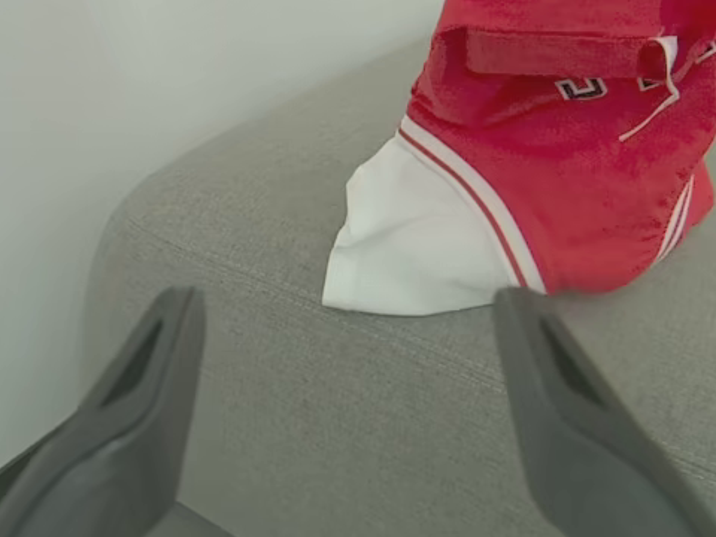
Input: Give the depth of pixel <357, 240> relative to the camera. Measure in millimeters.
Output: Roughly 409 millimeters.
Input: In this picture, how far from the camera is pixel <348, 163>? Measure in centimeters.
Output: Maybe 51.4 centimeters.
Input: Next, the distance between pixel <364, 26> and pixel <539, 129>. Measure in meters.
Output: Approximately 0.585 meters.
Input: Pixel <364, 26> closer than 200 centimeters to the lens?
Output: yep
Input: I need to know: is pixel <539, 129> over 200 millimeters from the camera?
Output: yep
